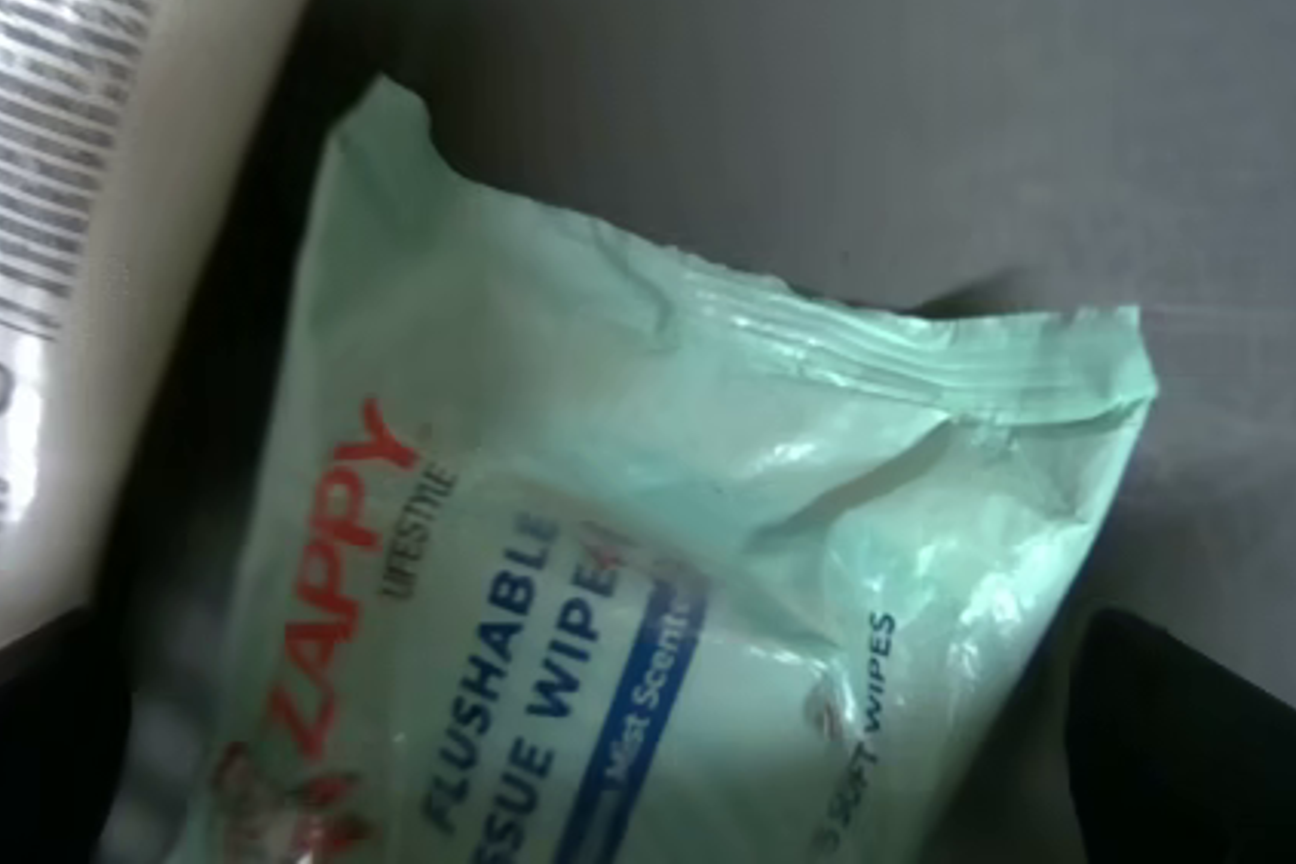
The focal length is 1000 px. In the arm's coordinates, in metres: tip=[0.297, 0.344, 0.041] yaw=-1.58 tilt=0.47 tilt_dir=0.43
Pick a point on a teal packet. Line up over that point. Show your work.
Teal packet: at (678, 516)
Spot straight below the gripper: (572, 668)
Offset right in the picture ~ 0.010 m
Offset up in the picture ~ 0.016 m
Picture right, in the arm's axes = (cos(yaw), sin(yaw)) = (cos(-1.58), sin(-1.58)) = (-0.009, -1.000)
Picture up, in the arm's axes = (-sin(yaw), cos(yaw)) = (1.000, -0.009)
Move = offset right * picture right + offset up * picture up = 0.010 * (-0.009, -1.000) + 0.016 * (1.000, -0.009) = (0.016, -0.010) m
Target = tip + move = (0.297, 0.344) + (0.016, -0.010) = (0.313, 0.334) m
Length of the move = sqrt(0.016**2 + (-0.010)**2) = 0.019 m
Lined up already (within 0.02 m)? 0.019 < 0.02, so yes
